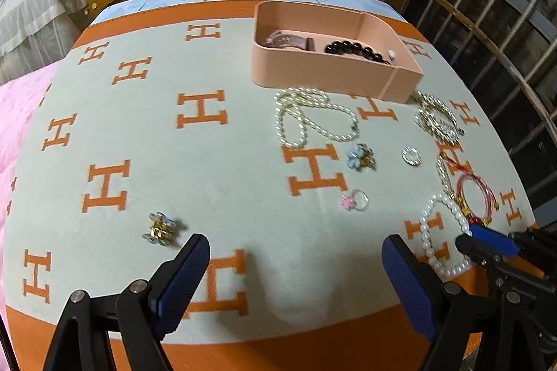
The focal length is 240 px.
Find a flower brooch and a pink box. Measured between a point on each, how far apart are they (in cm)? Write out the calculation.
Flower brooch: pixel (359, 155), depth ≈ 19.4 cm
Pink box: pixel (333, 72), depth ≈ 21.3 cm
Gap in the image plane ≈ 8.3 cm
Depth gap = 21.3 − 19.4 = 1.9 cm
Straight-line distance = √(gap in the image plane² + depth gap²) = √(8.3² + 1.9²) = 8.5 cm
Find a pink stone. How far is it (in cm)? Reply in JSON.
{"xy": [356, 199], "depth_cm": 18.3}
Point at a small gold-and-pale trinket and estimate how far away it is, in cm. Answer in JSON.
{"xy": [161, 228], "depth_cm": 13.7}
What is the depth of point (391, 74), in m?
0.214
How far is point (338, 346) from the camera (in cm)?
12.8
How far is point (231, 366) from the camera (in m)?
0.112
